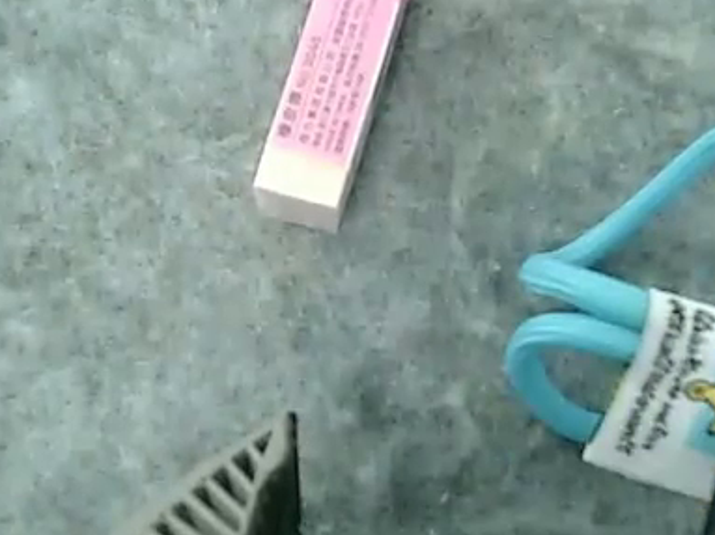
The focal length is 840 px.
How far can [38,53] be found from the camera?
166 mm

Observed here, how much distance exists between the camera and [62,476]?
144 mm

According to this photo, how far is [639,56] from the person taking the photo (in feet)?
0.53

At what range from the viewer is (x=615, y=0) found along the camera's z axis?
0.542 feet

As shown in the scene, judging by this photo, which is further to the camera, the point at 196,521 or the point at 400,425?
the point at 400,425

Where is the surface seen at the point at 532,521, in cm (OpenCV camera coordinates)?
(3.0, 4.3, 13.9)

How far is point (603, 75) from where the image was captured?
0.528 ft

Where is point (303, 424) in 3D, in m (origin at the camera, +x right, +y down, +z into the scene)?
(-0.009, 0.027, 0.144)

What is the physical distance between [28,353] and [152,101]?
51 millimetres

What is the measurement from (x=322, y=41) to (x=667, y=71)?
66mm

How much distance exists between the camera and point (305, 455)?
0.14 metres

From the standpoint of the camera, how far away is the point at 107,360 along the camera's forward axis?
0.15m

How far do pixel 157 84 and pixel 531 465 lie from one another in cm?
9.8

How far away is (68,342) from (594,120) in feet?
0.34

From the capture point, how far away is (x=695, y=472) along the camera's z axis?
0.13 m

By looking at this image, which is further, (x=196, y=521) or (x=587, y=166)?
(x=587, y=166)

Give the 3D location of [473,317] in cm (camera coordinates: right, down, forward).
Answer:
(2.1, 0.9, 14.9)

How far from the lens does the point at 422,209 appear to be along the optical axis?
0.15 m

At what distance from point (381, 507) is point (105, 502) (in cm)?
4.7

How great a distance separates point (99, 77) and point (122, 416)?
6.4cm

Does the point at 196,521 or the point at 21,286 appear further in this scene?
the point at 21,286
